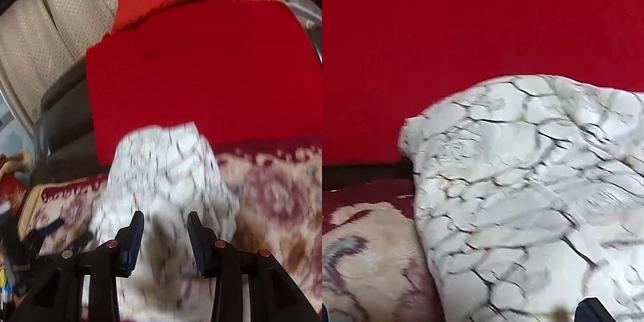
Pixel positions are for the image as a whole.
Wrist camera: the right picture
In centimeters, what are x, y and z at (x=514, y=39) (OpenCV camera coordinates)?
(4.6, -17.0, 42.1)

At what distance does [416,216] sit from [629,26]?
1.482 ft

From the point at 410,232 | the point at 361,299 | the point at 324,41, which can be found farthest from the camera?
the point at 324,41

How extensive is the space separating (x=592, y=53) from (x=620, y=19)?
0.095 m

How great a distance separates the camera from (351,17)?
358 mm

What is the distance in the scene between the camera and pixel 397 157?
1.193 ft

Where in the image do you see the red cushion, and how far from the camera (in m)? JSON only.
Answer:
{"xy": [502, 26], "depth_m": 0.419}

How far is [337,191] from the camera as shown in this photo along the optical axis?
319 mm

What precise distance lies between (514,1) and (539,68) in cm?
10.9

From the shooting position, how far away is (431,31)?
0.388 meters

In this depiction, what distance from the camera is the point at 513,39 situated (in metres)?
0.421

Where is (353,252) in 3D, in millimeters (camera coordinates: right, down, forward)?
(-102, 71, 231)

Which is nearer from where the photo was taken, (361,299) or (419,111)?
(361,299)

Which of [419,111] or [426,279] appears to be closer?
[426,279]

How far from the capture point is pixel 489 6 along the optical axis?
1.365ft

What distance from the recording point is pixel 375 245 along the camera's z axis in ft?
0.782

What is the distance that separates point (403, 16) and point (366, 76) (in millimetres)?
97

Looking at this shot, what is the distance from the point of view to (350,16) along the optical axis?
14.08 inches
